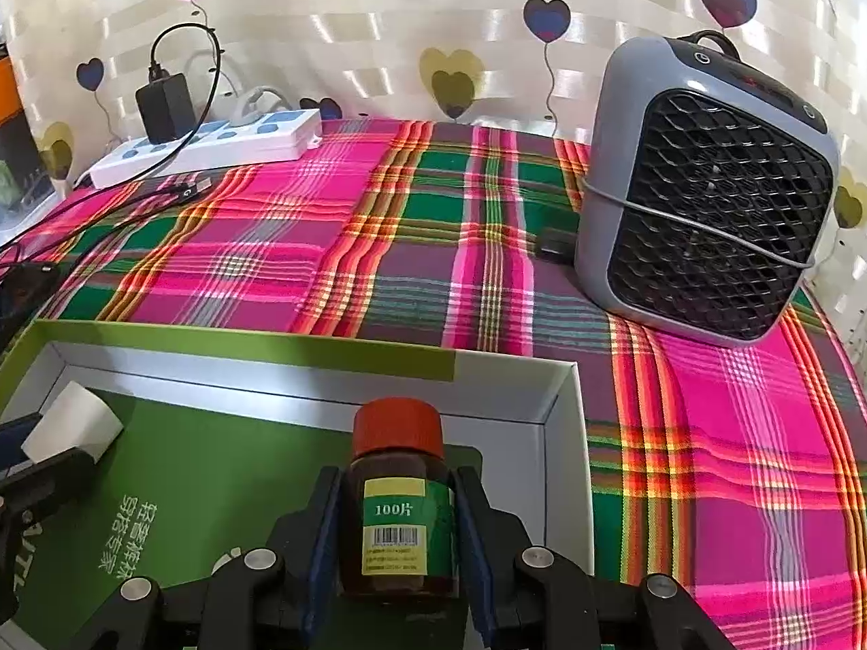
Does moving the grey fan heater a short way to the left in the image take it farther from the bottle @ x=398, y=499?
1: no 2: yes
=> 1
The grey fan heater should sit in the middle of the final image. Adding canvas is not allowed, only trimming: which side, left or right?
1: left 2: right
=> 1
